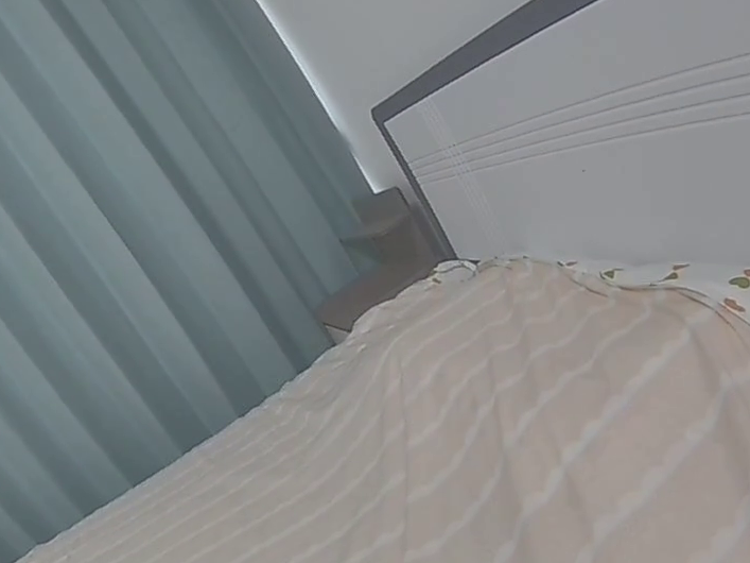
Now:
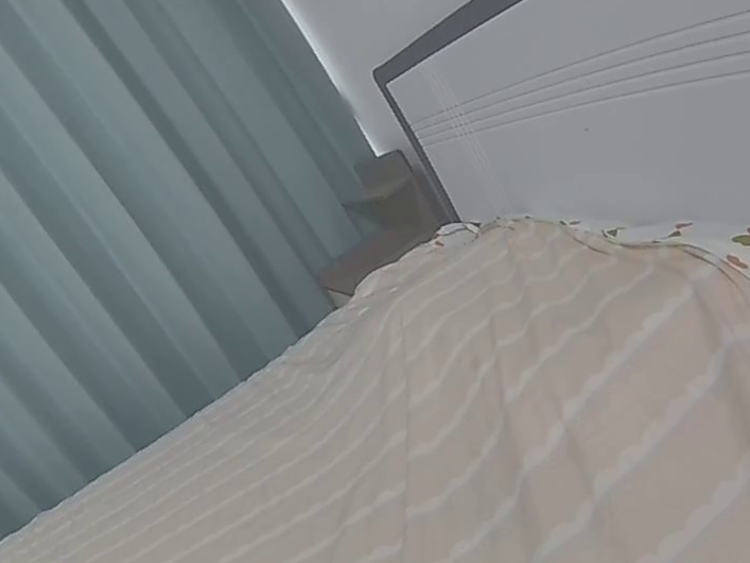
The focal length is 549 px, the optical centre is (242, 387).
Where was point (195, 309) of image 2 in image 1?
[194, 344]
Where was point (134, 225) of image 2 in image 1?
[133, 260]
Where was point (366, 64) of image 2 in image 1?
[364, 102]
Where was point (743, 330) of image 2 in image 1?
[740, 374]
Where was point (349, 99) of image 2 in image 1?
[347, 136]
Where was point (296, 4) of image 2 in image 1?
[296, 43]
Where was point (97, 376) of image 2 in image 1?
[94, 410]
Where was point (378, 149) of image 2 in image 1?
[375, 186]
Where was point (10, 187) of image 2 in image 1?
[10, 220]
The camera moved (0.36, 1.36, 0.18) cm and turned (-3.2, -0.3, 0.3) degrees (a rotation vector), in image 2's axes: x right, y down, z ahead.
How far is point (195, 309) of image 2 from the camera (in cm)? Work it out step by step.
In image 1: (194, 344)
Lens distortion: small
Corrected for the turn = (194, 344) rotated by (3.2, 0.3, -0.3) degrees = (196, 313)
Parallax in y = 313 - 309 = 4 px, too small to triangulate
Depth by eye ≈ 158.6 cm
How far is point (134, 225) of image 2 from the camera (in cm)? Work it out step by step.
In image 1: (133, 260)
Lens distortion: small
Corrected for the turn = (133, 260) rotated by (3.2, 0.3, -0.3) degrees = (134, 228)
Parallax in y = 228 - 225 = 3 px, too small to triangulate
Depth by eye ≈ 149.2 cm
